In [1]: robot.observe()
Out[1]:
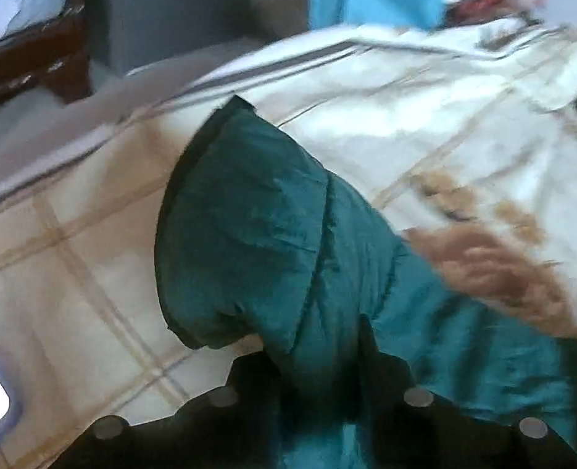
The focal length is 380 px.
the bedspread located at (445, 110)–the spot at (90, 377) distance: 39.0 centimeters
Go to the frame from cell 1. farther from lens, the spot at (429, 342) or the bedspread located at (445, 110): The bedspread located at (445, 110)
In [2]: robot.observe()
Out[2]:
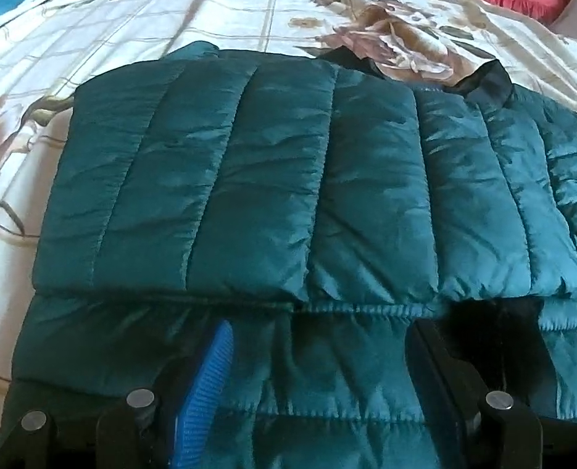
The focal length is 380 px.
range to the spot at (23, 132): 28.2 centimeters
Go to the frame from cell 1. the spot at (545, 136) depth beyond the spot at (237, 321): 30.6 centimeters
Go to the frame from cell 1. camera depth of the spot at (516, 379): 15.1 centimeters
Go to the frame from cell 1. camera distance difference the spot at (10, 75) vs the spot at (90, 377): 66.4 centimeters
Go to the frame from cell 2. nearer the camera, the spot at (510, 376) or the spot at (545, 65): The spot at (510, 376)
